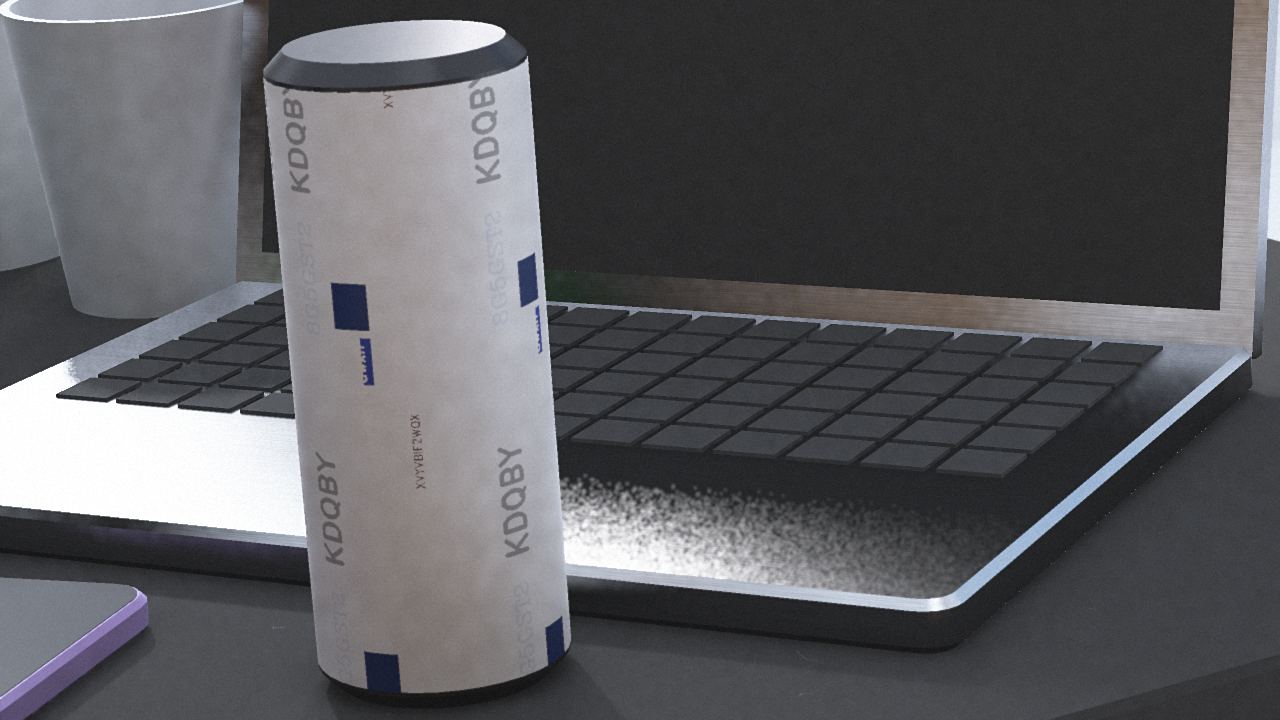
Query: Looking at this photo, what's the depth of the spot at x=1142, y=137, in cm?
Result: 93.1
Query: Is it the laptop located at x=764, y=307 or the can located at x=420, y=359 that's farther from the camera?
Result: laptop
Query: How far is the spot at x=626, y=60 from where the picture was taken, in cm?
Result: 99.7
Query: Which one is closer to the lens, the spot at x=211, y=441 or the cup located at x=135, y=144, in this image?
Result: spot at x=211, y=441
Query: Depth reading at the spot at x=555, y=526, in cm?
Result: 75.0
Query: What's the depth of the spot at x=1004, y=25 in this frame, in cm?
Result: 94.6
